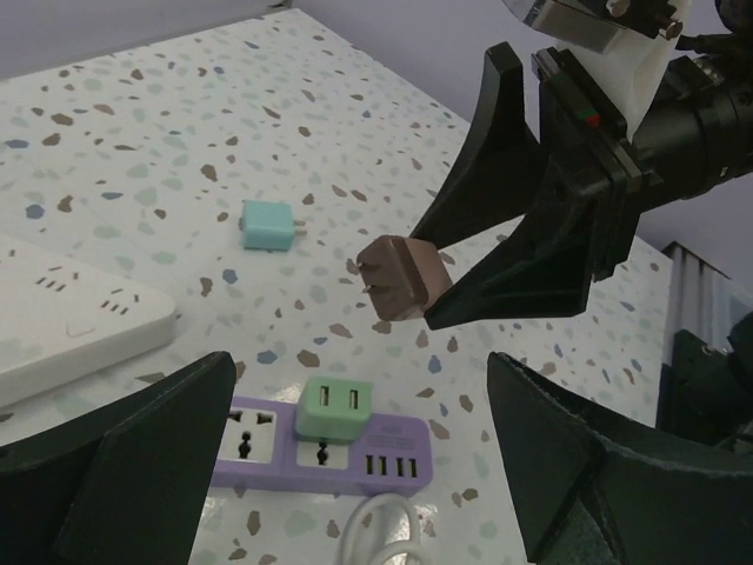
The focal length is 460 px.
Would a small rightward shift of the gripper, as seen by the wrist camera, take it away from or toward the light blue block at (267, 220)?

Away from.

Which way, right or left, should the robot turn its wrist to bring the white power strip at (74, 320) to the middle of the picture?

Left.

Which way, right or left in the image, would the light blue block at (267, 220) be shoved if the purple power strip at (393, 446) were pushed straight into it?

Left.

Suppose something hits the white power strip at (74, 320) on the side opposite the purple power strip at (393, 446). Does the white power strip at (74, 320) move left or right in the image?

Right.

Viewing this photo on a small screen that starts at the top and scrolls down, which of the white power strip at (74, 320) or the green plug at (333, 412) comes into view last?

The green plug.

